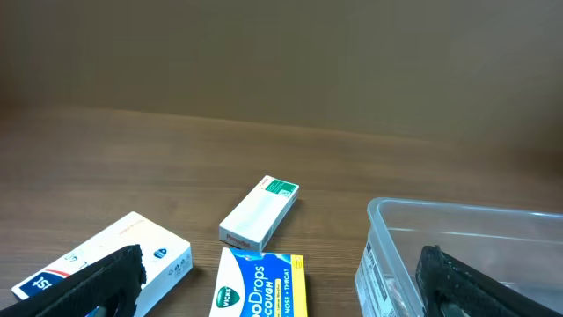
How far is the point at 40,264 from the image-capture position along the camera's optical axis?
10.37 inches

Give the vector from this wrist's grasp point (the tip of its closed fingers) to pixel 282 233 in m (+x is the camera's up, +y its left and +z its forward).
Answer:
(-0.054, -0.002, 0.243)

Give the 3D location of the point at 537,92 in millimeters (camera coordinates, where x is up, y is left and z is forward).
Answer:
(146, -555, 614)

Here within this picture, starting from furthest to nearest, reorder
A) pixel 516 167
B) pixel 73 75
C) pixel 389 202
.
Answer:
1. pixel 516 167
2. pixel 73 75
3. pixel 389 202

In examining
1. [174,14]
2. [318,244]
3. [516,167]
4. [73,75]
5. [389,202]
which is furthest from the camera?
[516,167]

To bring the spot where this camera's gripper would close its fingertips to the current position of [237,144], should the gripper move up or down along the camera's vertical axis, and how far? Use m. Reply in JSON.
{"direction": "up", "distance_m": 0.059}

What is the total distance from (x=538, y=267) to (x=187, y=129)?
54.7cm

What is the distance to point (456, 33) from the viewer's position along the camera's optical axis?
0.543 meters

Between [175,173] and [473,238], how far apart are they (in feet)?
1.231

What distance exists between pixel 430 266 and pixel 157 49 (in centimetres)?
57.3

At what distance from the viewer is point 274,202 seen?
0.347 metres

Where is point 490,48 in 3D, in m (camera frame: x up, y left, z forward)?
(0.218, -0.413, 0.560)

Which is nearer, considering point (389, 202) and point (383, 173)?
point (389, 202)

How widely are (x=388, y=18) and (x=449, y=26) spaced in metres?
0.124

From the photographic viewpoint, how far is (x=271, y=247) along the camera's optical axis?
0.317m

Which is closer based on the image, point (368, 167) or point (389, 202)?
point (389, 202)

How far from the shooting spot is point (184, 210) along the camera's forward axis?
1.156 feet

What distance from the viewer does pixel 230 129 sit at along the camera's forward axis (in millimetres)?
572

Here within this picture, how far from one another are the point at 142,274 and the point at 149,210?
27.3 cm

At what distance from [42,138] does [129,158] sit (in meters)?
0.153

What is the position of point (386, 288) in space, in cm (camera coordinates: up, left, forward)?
(-9.2, -7.4, 20.2)

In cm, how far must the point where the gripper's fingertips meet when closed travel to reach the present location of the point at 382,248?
12.9

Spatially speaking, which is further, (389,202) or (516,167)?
(516,167)

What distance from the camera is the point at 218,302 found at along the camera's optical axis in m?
0.221

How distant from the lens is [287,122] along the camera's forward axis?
0.620 m

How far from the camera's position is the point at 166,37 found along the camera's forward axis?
51.8 centimetres

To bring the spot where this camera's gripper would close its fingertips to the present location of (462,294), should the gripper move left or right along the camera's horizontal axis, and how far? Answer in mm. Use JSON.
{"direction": "right", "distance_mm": 47}
